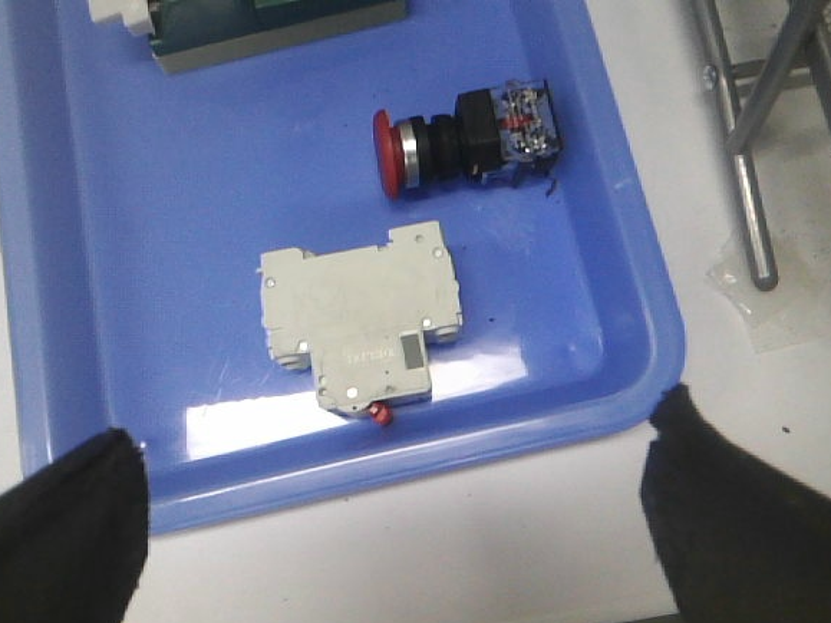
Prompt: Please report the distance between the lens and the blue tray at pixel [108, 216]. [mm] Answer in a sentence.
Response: The blue tray at pixel [108, 216] sits 324 millimetres from the camera.

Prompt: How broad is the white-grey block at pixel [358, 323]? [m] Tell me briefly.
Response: The white-grey block at pixel [358, 323] measures 0.076 metres across.

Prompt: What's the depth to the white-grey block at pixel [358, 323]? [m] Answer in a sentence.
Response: The camera sees the white-grey block at pixel [358, 323] at a depth of 0.270 metres.

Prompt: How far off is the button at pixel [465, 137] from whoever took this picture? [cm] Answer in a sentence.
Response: In this image, the depth of the button at pixel [465, 137] is roughly 29.1 centimetres.

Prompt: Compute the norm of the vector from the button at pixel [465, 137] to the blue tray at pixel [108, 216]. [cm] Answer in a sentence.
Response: In the real scene, the button at pixel [465, 137] and the blue tray at pixel [108, 216] are separated by 16.6 centimetres, point to point.

